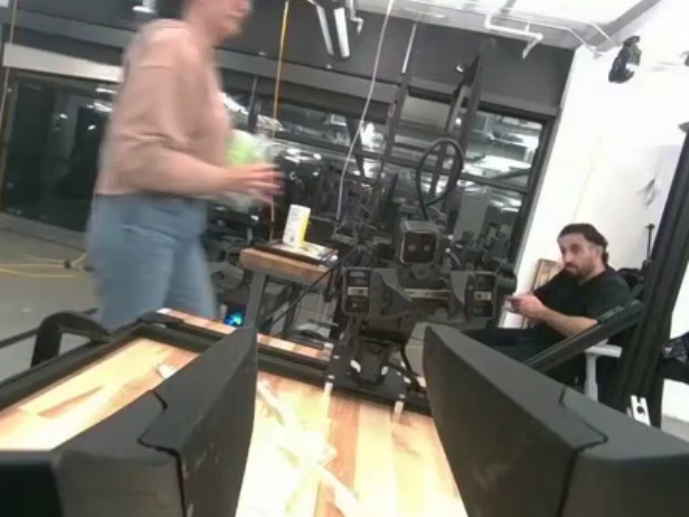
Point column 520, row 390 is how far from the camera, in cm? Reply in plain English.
7.7 cm from the camera.
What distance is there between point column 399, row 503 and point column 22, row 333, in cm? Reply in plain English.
Roughly 299.8 cm.
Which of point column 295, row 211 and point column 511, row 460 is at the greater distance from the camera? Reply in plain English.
The more distant is point column 295, row 211.
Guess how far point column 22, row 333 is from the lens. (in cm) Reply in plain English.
I'd say 278.3 cm.
